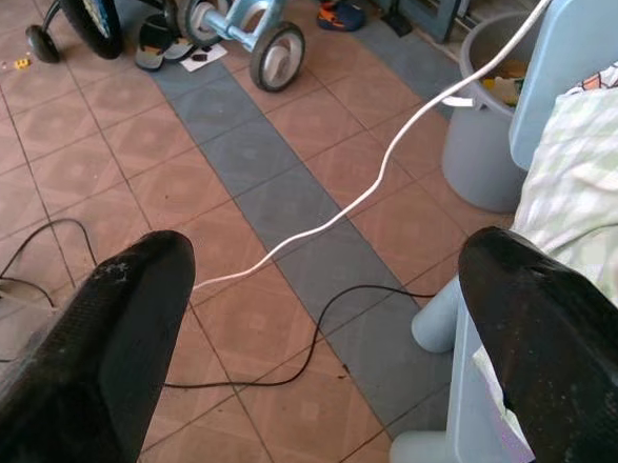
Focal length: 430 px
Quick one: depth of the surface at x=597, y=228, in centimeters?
22.7

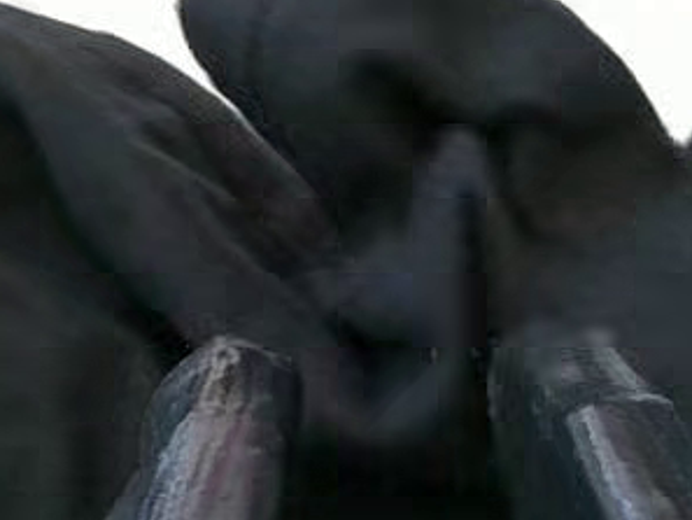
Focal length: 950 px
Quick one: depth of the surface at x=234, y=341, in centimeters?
8.9

